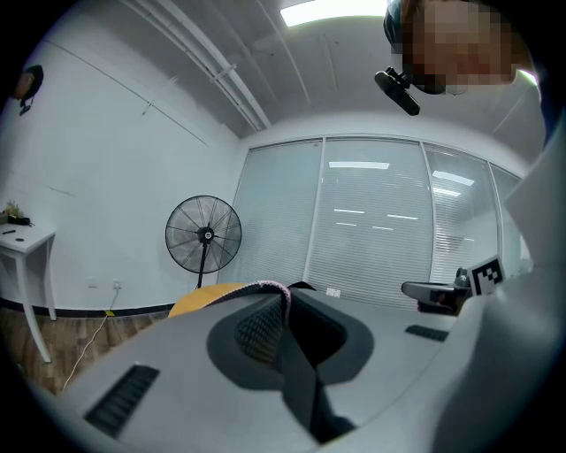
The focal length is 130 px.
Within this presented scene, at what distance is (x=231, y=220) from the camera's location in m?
1.338

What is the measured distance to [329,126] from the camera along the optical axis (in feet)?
4.274

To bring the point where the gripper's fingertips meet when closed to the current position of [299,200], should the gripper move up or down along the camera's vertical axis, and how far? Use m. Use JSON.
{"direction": "up", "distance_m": 0.313}

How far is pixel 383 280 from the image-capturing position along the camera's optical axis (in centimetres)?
86.7

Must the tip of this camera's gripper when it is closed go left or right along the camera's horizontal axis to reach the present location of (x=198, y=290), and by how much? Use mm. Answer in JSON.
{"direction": "left", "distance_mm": 482}

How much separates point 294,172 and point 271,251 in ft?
2.817

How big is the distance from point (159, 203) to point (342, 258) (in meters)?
1.741

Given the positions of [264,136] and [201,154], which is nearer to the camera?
[201,154]

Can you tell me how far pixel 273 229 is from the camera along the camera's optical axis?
1.327m

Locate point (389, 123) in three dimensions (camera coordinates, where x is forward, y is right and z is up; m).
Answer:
(1.026, 1.176, 1.154)

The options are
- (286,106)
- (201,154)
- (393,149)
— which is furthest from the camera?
(286,106)

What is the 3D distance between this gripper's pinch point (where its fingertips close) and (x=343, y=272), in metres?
1.065

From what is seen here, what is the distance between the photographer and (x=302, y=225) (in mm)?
1224

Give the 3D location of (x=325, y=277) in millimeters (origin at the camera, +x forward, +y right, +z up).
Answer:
(1052, 352, -424)

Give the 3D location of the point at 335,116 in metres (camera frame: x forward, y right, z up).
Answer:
(1.298, 0.633, 1.355)

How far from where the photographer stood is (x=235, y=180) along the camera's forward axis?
1654mm

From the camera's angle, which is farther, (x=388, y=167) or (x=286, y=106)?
(x=286, y=106)

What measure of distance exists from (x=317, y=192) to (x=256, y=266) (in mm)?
951

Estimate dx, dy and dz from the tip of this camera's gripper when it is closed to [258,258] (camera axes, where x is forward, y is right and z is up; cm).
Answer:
(121.6, -26.4, -27.3)

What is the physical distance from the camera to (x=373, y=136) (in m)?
1.078

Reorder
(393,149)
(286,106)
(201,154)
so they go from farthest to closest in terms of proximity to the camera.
1. (286,106)
2. (201,154)
3. (393,149)

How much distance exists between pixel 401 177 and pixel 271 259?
57.13 inches

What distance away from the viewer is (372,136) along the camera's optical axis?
108.1 cm

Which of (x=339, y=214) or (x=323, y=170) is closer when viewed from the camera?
(x=339, y=214)

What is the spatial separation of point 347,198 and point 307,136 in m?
0.893

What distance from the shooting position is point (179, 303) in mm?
440

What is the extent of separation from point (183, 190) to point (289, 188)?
113.2 cm
